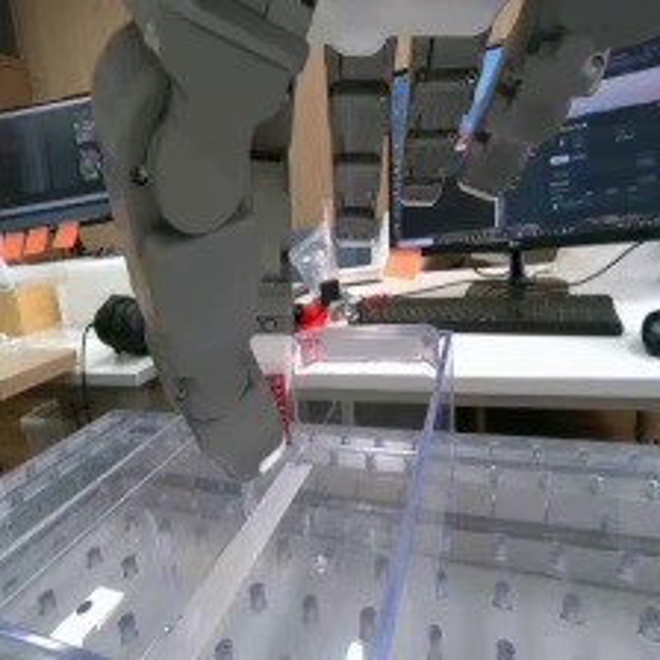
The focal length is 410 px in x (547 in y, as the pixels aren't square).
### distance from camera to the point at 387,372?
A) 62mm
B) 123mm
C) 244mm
C

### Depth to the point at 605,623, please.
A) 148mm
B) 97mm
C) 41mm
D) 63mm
A

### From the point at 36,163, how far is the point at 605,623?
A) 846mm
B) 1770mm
B

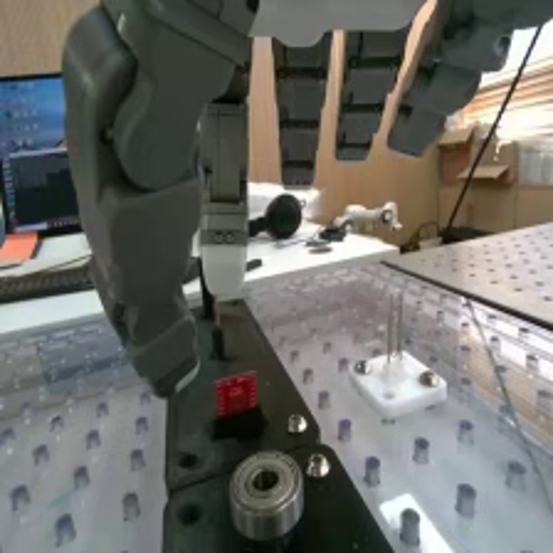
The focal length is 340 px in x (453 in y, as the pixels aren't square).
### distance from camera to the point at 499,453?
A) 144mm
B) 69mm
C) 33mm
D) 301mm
A

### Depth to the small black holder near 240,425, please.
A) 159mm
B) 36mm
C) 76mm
A

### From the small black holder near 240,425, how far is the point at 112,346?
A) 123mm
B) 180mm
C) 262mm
B

